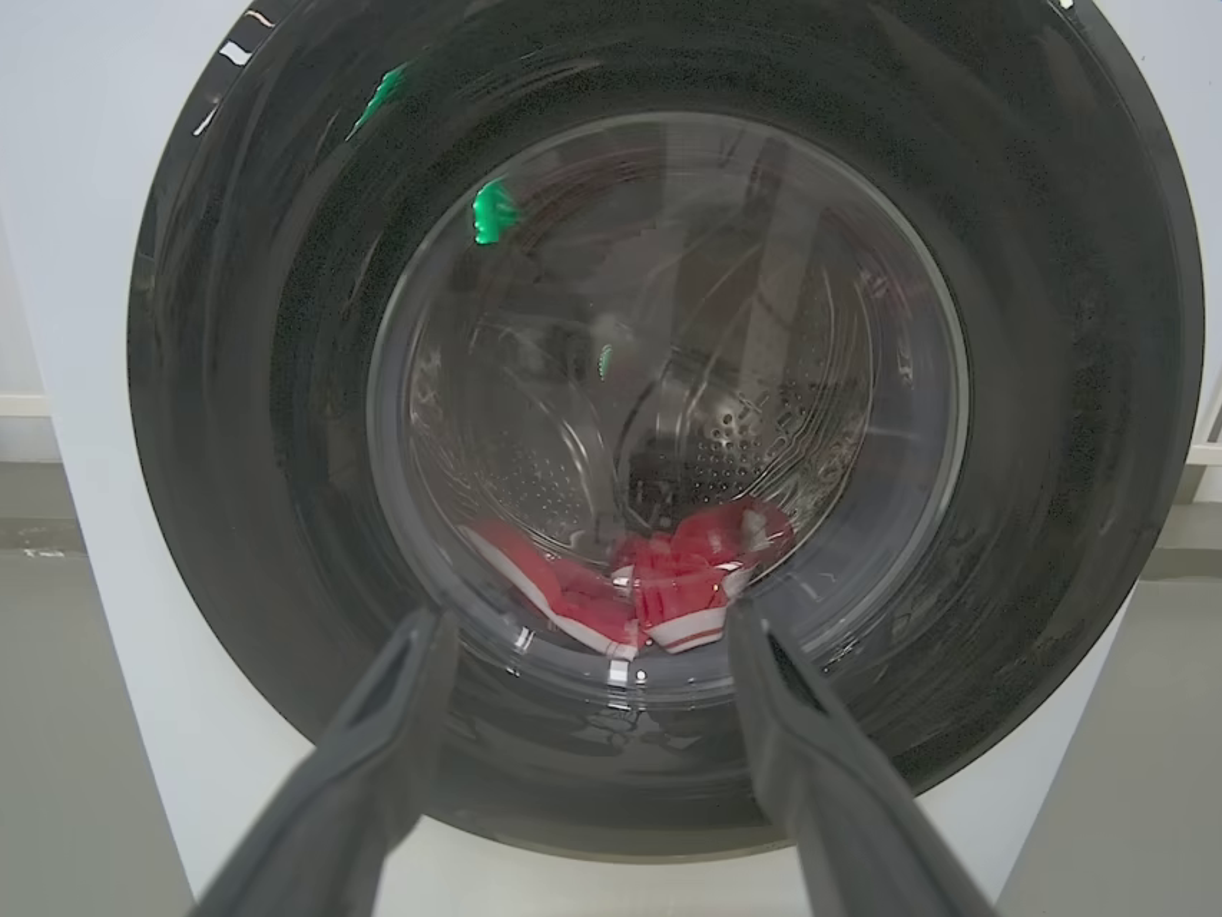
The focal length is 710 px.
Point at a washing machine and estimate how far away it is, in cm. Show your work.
Pixel: (585, 317)
Edge pixels: (75, 497), (1172, 497)
Apparent span = 1172 - 75 = 1097 px
Real span ~ 48.4 cm
Distance = focal length * real span / apparent span = 710 * 48.4 / 1097 = 31.3 cm
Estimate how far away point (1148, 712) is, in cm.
84.7
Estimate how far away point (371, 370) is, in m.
0.301
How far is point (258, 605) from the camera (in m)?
0.306
